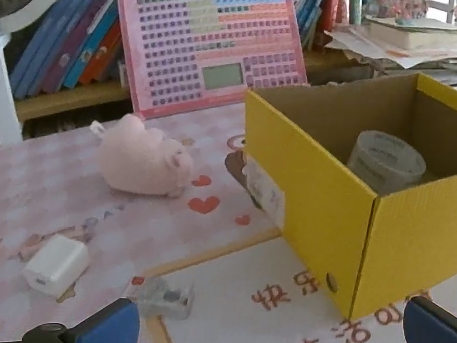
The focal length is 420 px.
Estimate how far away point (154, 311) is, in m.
0.32
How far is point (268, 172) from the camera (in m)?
0.40
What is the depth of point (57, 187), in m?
0.47
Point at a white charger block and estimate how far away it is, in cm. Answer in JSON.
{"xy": [56, 265], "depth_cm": 32.3}
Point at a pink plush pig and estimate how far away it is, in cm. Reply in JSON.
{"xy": [146, 162], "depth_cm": 43.2}
